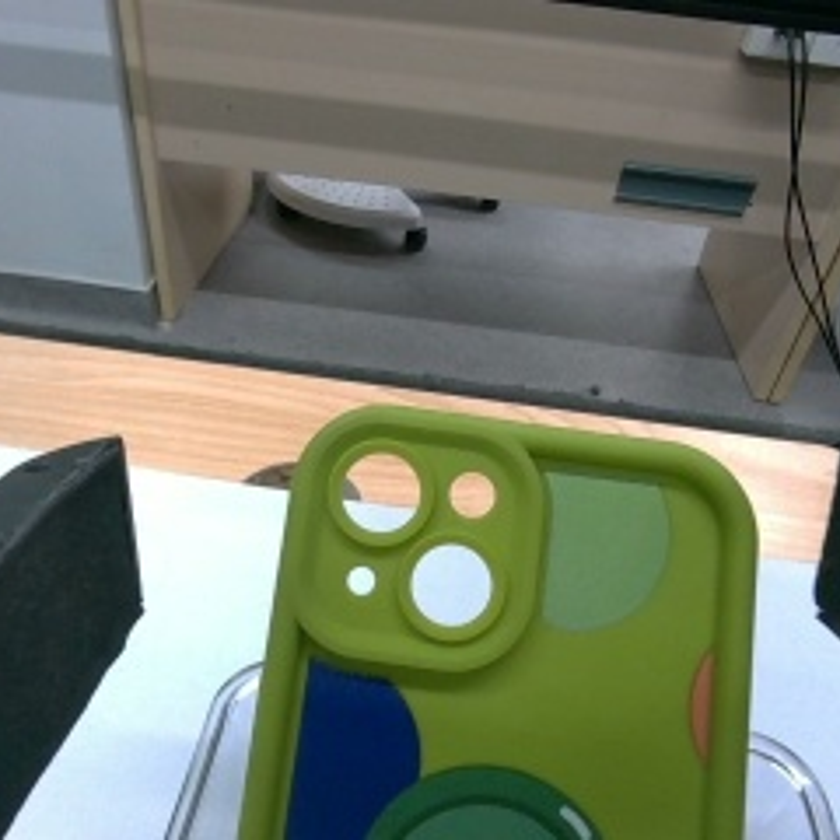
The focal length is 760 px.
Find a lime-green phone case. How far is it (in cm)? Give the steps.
Pixel: (509, 666)
Opposite edges: (269, 620), (752, 641)
Size in the image = √((752 − 269)² + (641 − 620)²) = 483 px
True size ≈ 7.7 cm
Distance = focal length × true size / size in the image = 760 × 7.7 / 483 = 12.1 cm
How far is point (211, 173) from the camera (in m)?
1.583
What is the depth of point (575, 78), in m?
1.141
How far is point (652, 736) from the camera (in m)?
0.118
